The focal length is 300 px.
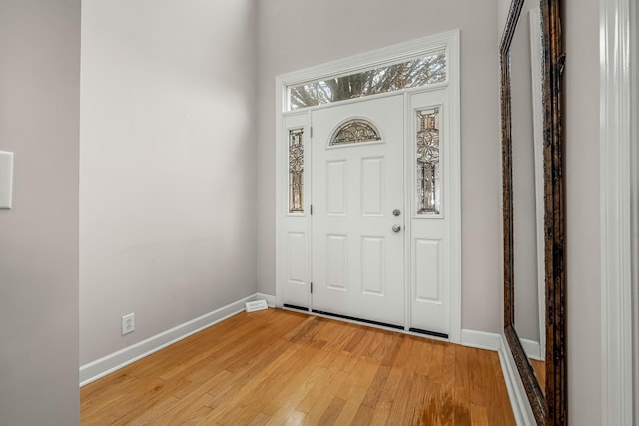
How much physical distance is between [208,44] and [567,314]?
9.71 ft

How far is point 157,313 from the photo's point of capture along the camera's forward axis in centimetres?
217

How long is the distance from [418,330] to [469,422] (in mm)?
969

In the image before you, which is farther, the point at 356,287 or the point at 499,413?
the point at 356,287

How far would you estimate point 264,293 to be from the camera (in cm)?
310

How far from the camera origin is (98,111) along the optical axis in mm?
1813

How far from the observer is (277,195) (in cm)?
301

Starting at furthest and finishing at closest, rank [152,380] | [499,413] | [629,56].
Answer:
[152,380] → [499,413] → [629,56]

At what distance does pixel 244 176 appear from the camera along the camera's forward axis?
116 inches

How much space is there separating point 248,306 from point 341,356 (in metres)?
1.19

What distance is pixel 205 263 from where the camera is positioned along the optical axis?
2555 mm

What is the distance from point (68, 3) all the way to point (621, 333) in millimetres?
1424

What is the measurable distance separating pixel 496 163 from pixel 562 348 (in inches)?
60.6

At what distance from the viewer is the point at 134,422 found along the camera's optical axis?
1432mm

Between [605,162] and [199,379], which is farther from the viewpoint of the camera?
[199,379]

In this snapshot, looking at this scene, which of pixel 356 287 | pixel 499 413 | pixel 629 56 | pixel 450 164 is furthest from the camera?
pixel 356 287

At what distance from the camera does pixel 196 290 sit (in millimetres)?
2471

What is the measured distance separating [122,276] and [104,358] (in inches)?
19.3

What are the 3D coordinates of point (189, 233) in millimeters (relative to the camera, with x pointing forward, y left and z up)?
(2408, 1039, -167)

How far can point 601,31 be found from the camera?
66 cm

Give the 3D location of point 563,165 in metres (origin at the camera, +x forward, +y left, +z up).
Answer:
(0.91, -0.73, 0.14)

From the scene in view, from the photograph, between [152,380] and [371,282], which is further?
[371,282]

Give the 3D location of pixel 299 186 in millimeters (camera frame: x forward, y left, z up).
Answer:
(2949, 200, 263)
